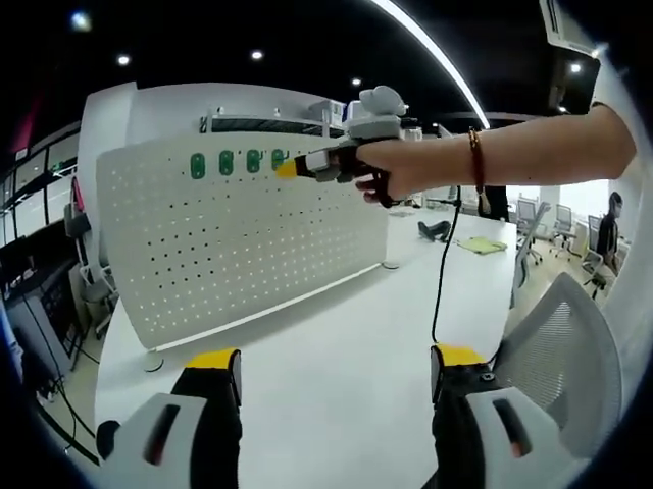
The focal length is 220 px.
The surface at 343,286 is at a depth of 0.562 m.
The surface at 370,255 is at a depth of 0.648 m.
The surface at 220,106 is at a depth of 2.047 m.
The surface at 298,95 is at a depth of 2.712 m.
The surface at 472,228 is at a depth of 1.180 m.
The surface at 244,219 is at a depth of 0.368 m.
